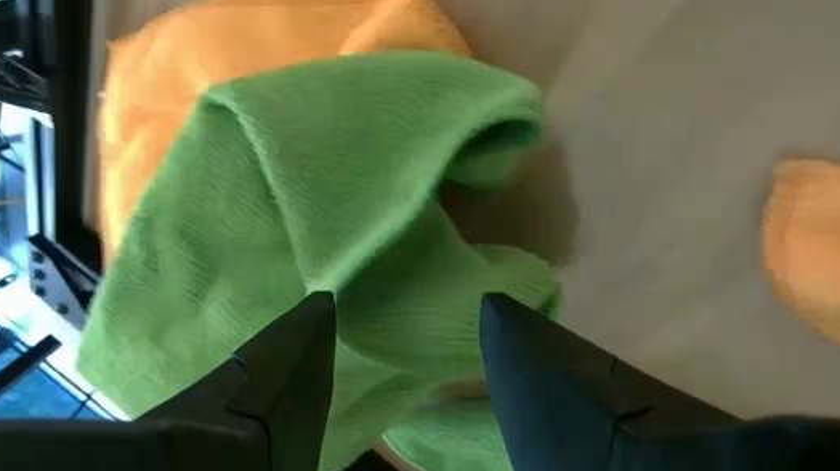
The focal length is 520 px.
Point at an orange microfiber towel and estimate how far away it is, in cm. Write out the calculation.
Position in the image: (819, 215)
Edge pixels: (819, 161), (819, 327)
Size in the image = 327 - 161 = 166 px
Real size: about 4.3 cm
Distance = focal length * real size / size in the image = 520 * 4.3 / 166 = 13.5 cm
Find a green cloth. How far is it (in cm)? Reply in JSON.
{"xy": [289, 210], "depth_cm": 13.9}
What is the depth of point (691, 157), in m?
0.15
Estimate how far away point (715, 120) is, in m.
0.14
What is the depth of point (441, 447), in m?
0.25
